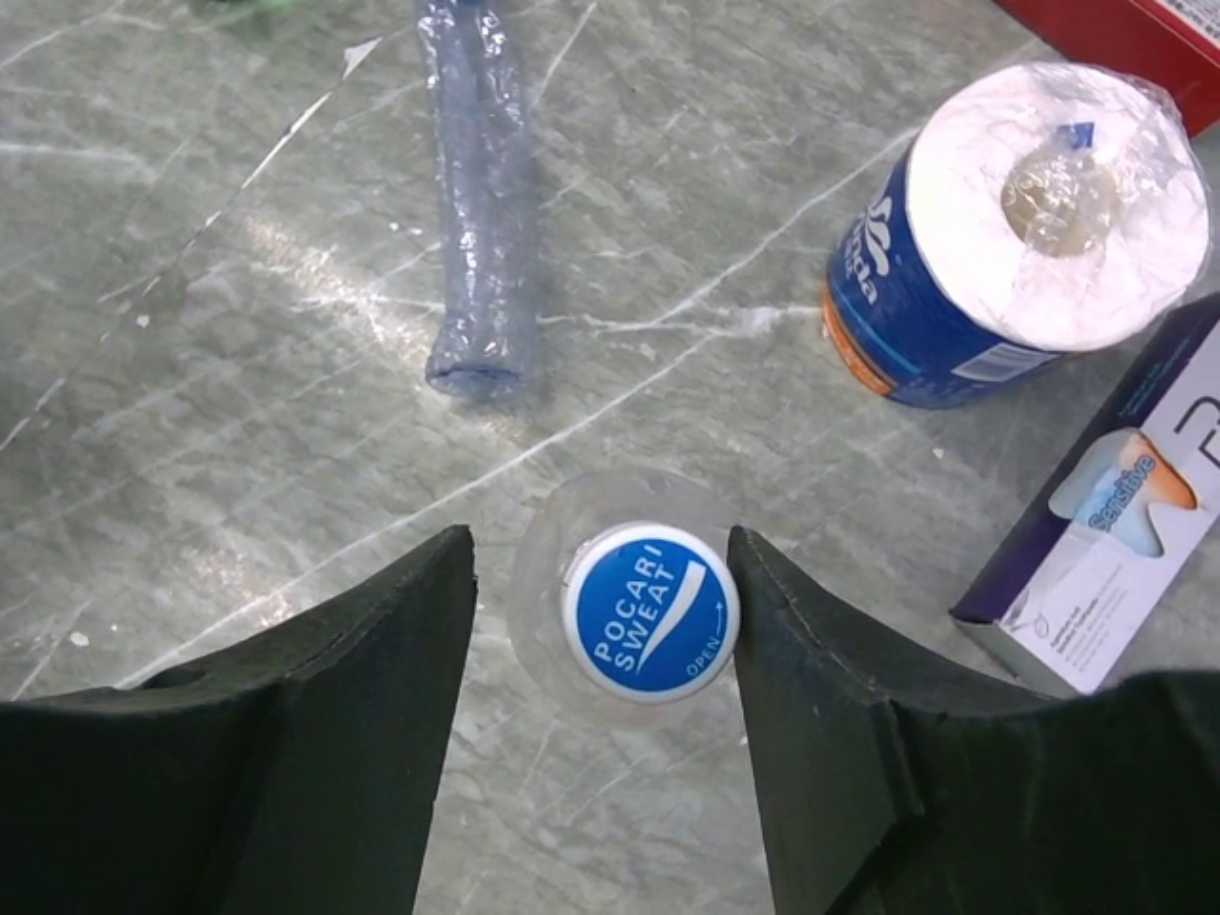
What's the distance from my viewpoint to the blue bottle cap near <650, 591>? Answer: About 0.127 m.
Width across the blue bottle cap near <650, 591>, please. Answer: About 0.031 m.
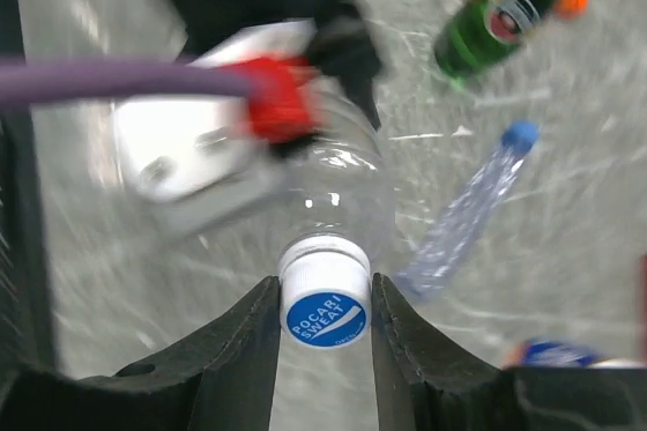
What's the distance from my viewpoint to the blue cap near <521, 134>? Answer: About 0.479 m.
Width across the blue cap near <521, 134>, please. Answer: About 0.032 m.
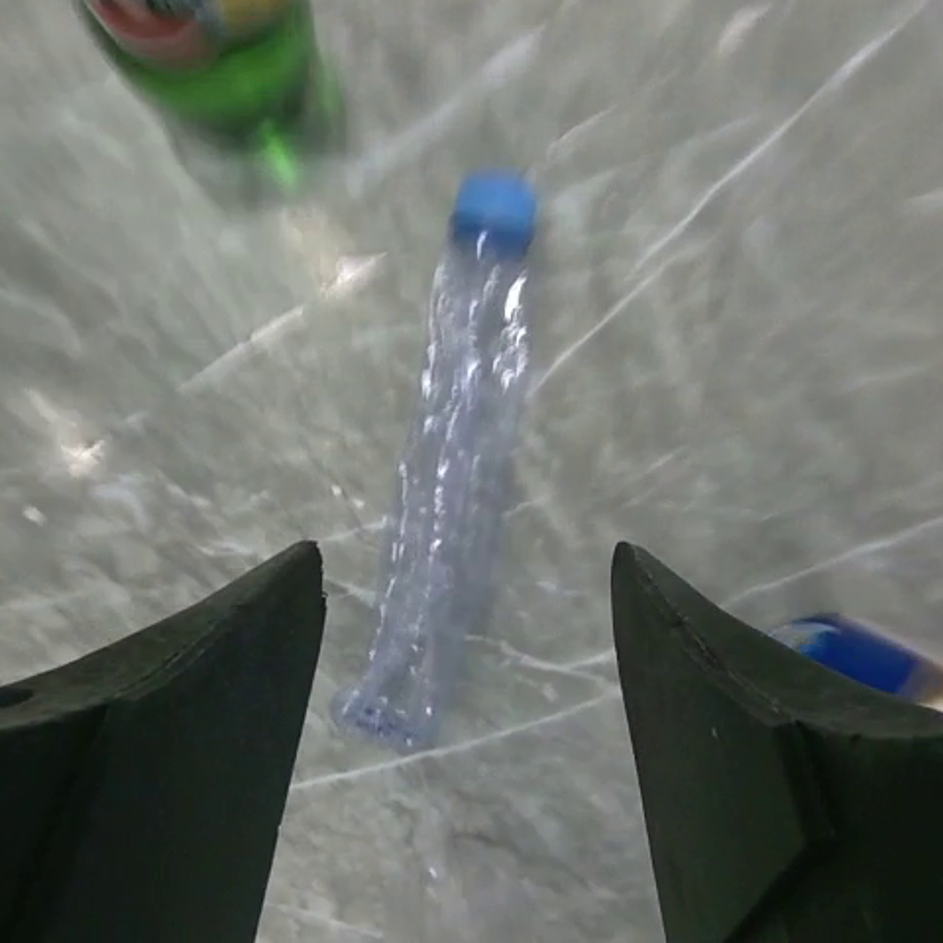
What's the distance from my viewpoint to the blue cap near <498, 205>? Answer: About 0.291 m.
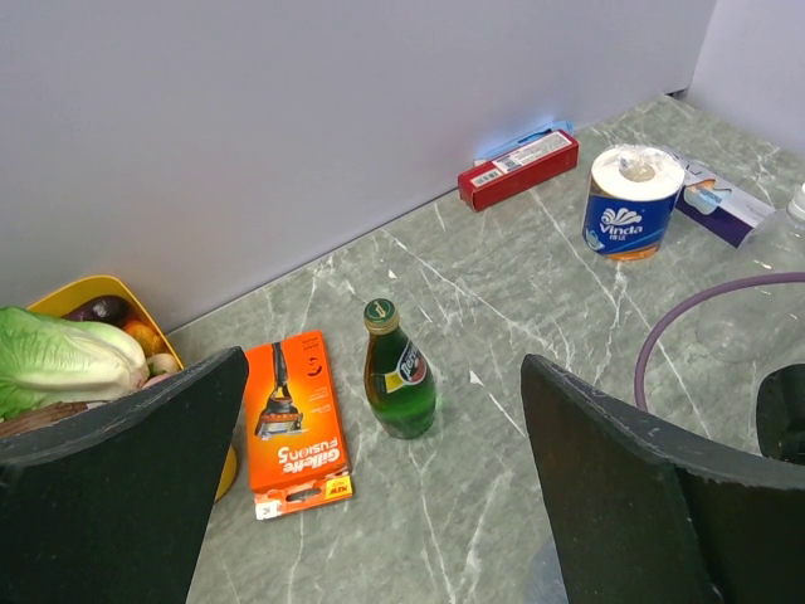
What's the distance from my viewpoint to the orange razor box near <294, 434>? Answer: About 0.523 m.
